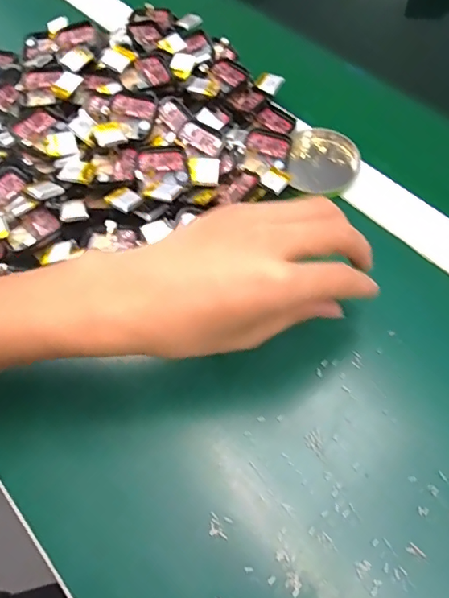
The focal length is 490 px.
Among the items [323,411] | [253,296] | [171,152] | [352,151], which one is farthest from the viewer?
[352,151]

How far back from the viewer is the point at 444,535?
0.261m

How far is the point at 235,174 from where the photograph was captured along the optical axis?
357 millimetres

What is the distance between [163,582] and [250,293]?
0.159 metres

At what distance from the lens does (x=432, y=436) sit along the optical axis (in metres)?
0.284

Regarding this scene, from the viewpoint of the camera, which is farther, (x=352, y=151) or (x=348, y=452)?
(x=352, y=151)

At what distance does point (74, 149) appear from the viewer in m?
0.356

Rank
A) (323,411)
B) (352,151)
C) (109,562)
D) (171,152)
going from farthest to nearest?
(352,151)
(171,152)
(323,411)
(109,562)

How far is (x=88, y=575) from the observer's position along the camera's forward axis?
0.263 meters

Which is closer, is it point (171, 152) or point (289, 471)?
point (289, 471)

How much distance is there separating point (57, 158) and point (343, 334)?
23.5 cm

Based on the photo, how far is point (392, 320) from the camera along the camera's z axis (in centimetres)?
32.2

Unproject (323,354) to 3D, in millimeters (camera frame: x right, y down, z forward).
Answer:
(63, 35, 314)

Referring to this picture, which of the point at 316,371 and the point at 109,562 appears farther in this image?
the point at 316,371

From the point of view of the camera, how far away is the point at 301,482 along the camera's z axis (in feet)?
0.916

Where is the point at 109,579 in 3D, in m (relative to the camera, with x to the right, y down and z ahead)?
(-0.059, 0.144, 0.263)

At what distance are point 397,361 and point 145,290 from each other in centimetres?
16.7

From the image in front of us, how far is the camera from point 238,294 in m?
0.227

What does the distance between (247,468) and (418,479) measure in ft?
0.310

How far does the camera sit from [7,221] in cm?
35.9

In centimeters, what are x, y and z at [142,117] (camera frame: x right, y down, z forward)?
(-6.2, -13.6, 36.5)

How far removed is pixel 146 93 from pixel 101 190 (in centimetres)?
8.9

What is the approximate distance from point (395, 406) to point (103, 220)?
0.235 metres
